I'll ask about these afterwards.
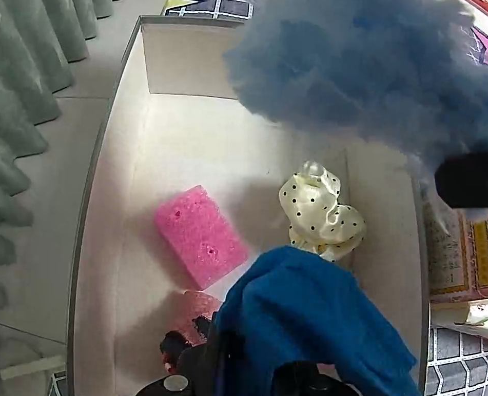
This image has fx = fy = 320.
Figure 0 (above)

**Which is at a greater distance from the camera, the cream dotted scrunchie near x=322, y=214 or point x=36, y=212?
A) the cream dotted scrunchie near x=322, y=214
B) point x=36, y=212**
B) point x=36, y=212

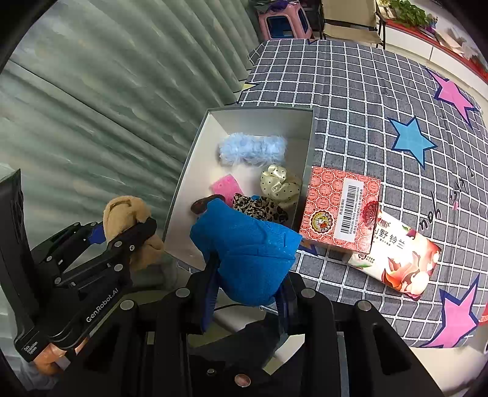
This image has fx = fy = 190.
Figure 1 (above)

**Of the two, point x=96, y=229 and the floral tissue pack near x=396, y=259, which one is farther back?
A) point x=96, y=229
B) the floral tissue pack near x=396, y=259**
B) the floral tissue pack near x=396, y=259

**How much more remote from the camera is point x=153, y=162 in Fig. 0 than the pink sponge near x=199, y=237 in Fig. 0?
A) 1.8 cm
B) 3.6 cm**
B) 3.6 cm

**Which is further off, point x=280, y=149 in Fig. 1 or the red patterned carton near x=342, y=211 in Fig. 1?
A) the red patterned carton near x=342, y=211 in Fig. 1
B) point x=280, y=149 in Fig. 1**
B) point x=280, y=149 in Fig. 1

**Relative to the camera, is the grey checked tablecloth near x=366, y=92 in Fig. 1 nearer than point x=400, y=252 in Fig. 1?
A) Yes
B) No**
B) No

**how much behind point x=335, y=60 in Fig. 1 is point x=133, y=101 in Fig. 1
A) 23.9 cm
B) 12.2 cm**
A) 23.9 cm

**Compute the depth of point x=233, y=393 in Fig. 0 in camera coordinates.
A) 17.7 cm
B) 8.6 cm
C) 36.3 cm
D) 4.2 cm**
B) 8.6 cm

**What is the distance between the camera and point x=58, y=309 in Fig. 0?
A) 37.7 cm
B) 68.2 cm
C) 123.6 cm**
B) 68.2 cm

